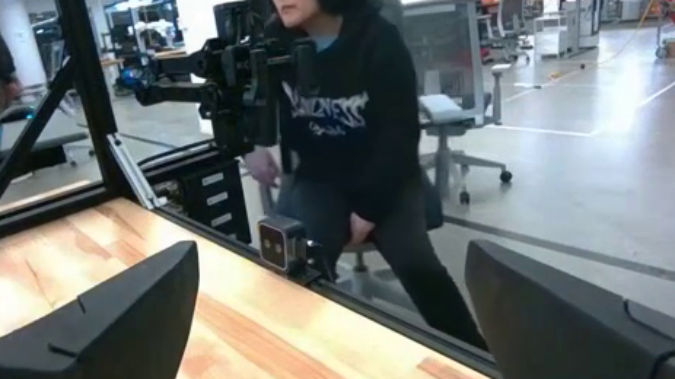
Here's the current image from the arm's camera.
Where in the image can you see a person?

(353, 127)

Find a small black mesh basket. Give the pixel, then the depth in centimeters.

I can't tell, because I don't see any small black mesh basket.

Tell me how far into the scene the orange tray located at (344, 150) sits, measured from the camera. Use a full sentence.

There isn't an orange tray in this view.

